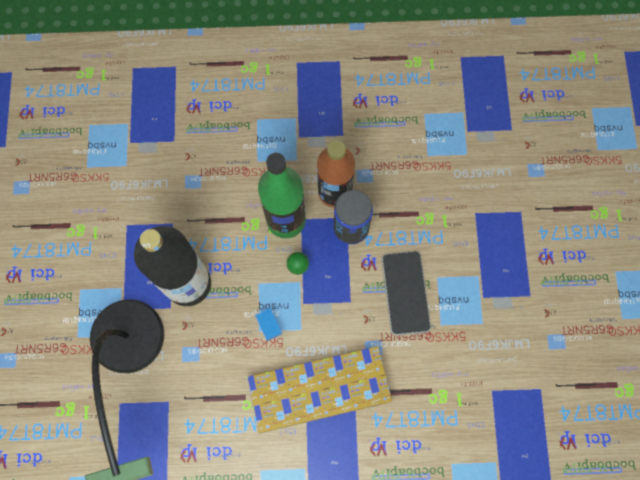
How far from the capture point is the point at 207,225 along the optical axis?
141.1cm

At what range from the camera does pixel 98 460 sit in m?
1.296

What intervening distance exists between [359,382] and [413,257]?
0.842ft

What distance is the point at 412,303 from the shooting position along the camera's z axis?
4.458 feet

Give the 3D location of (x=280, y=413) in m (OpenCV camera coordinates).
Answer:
(-0.069, 0.305, 1.289)

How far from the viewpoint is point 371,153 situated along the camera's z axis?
4.751 ft

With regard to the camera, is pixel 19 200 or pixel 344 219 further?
pixel 19 200

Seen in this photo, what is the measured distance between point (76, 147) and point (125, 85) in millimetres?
161

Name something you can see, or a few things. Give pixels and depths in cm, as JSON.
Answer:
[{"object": "phone", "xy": [406, 293], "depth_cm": 136.4}, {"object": "box", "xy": [319, 389], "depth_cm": 130.0}]

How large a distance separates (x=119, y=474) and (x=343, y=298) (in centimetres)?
51.7

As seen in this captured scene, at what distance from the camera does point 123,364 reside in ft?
4.340

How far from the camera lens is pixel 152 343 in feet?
4.372

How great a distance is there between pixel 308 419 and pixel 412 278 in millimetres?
321

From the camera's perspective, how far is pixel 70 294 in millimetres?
1377

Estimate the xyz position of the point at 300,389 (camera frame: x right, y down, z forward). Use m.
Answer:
(-0.035, 0.265, 1.300)

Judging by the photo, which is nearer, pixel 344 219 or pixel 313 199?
pixel 344 219

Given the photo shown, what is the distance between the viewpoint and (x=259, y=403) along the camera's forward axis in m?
1.294

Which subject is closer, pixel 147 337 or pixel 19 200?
pixel 147 337
